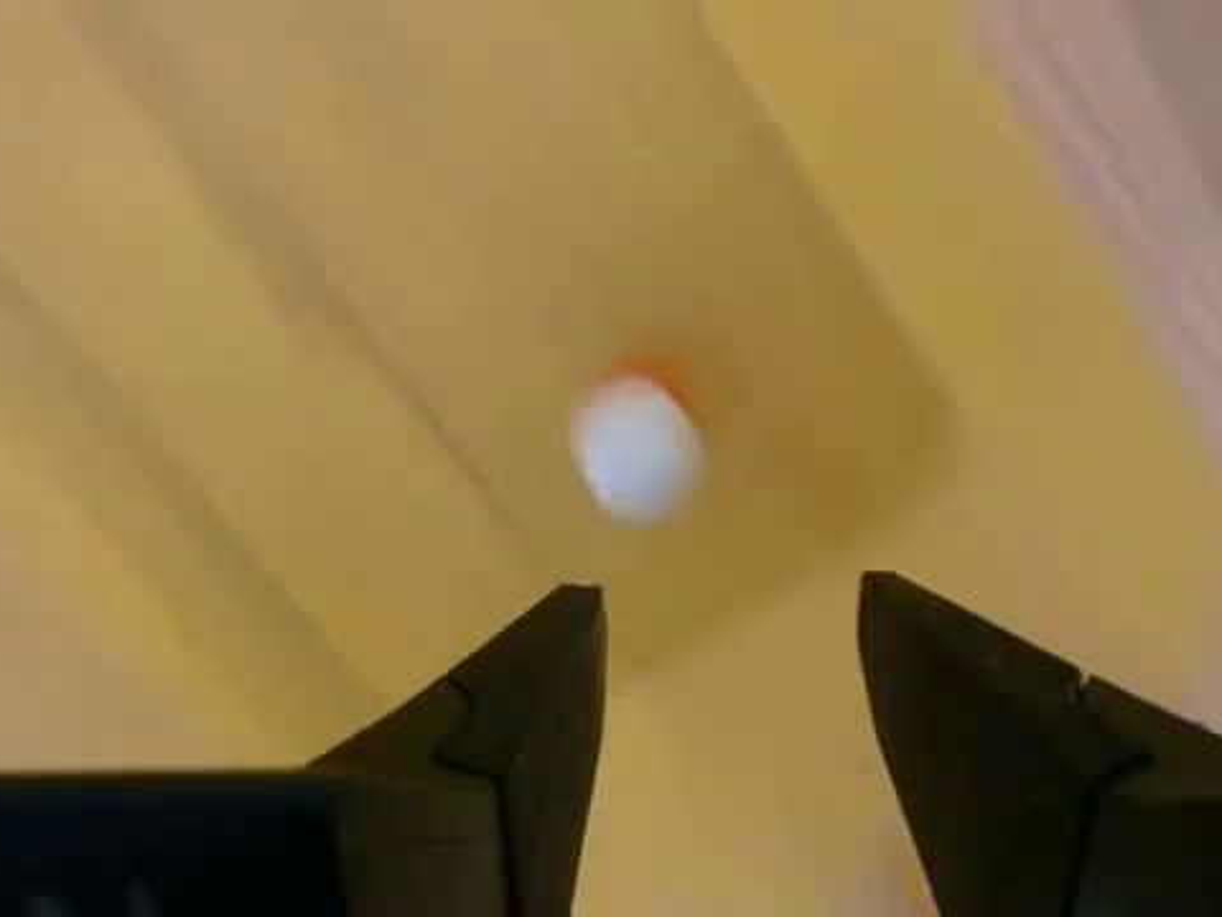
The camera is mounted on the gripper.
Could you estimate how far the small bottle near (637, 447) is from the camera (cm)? 12 centimetres.
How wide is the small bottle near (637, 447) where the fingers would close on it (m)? 0.02 metres.
